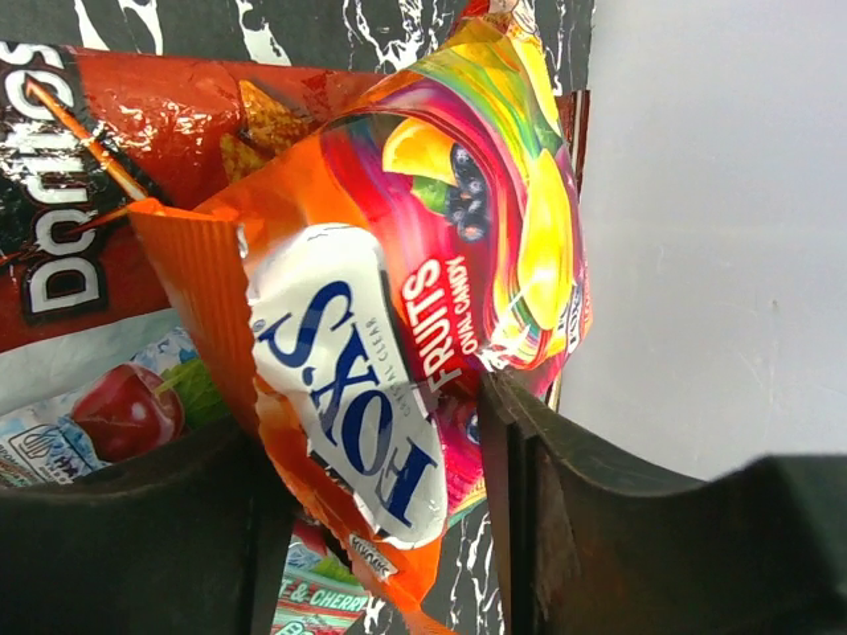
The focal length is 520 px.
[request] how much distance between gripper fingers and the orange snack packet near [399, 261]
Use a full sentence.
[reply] From the end effector fingertips to the orange snack packet near [399, 261] it is 5.4 cm.
